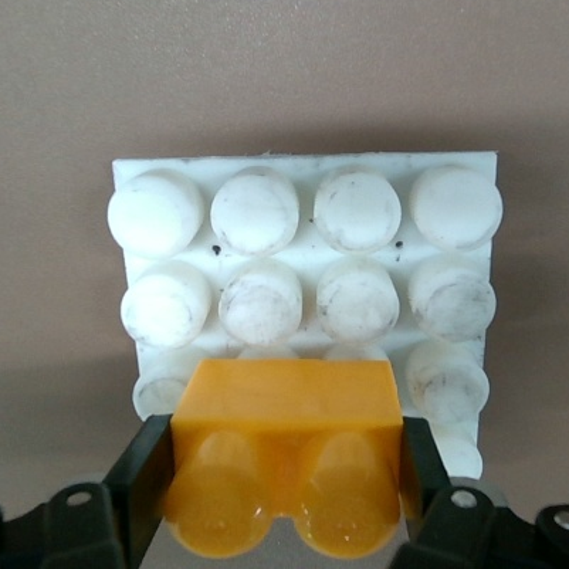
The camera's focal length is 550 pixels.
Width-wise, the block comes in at 5.8 cm.
